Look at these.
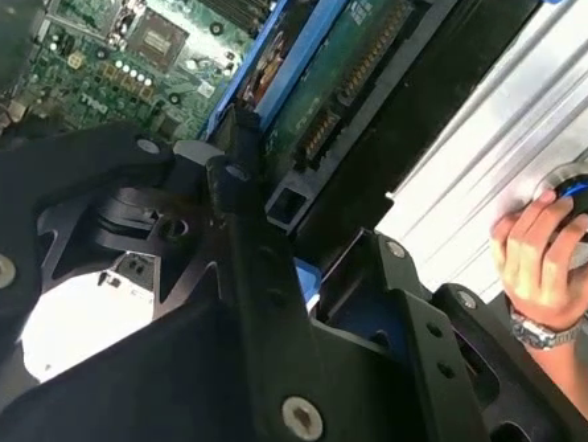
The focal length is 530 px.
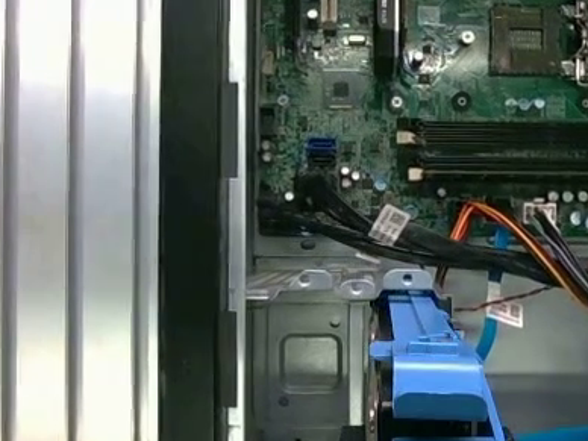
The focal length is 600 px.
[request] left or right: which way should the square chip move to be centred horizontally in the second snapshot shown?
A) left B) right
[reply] A
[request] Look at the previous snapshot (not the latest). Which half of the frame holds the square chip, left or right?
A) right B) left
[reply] B
